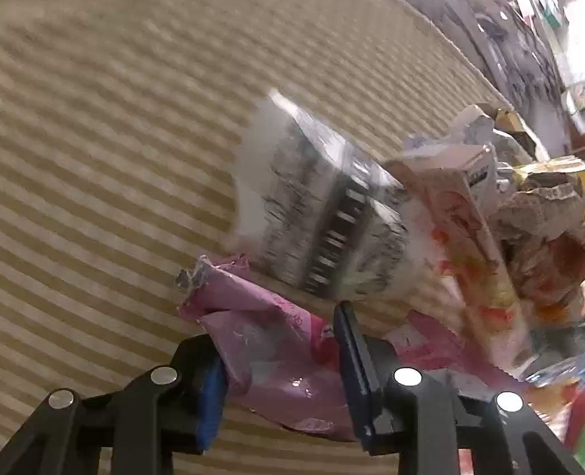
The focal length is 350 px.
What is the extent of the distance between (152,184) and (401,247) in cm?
9.9

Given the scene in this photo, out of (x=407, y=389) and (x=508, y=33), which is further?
(x=508, y=33)

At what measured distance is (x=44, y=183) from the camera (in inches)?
4.25

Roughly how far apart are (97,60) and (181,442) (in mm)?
152

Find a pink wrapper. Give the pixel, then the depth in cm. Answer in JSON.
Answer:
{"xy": [269, 349], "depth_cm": 9.8}

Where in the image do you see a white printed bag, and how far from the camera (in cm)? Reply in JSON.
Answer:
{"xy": [320, 208], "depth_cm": 12.0}

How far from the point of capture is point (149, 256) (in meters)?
0.124

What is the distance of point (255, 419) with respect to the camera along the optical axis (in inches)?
5.11

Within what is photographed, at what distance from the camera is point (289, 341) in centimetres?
10.0

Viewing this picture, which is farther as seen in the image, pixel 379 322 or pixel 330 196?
pixel 379 322

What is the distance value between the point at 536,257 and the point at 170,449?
0.528 ft

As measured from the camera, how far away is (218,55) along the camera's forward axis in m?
0.152

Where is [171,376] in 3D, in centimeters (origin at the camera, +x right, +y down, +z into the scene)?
(-2.9, 3.4, 7.7)

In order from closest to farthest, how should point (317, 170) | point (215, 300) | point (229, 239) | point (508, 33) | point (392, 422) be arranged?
point (392, 422) < point (215, 300) < point (317, 170) < point (229, 239) < point (508, 33)

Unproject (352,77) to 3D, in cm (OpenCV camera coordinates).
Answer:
(3.6, -9.5, 19.0)

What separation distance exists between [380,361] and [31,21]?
206 millimetres

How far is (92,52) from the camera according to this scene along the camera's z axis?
0.123 meters

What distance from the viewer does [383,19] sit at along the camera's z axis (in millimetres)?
220

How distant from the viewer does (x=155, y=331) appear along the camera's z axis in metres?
0.120
